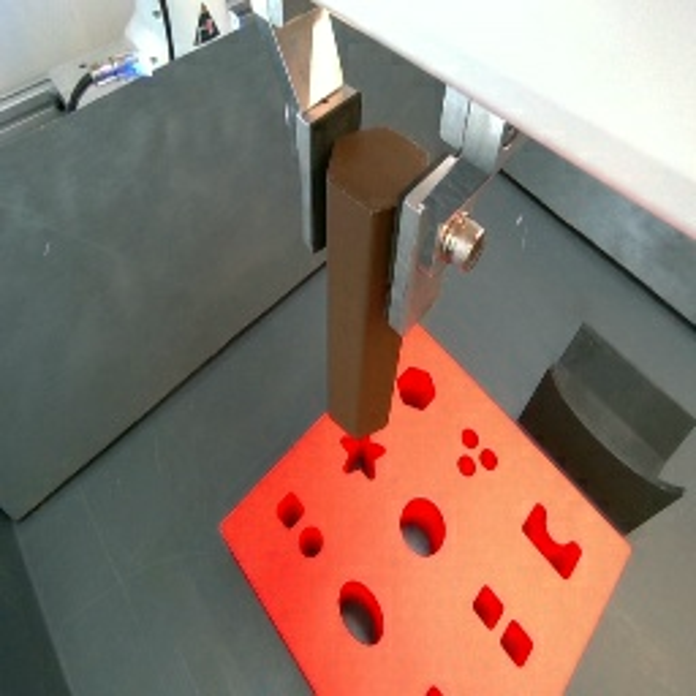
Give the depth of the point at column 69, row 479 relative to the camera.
15.5 in.
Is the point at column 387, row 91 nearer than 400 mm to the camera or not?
No.
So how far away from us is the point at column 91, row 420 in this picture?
15.4 in.
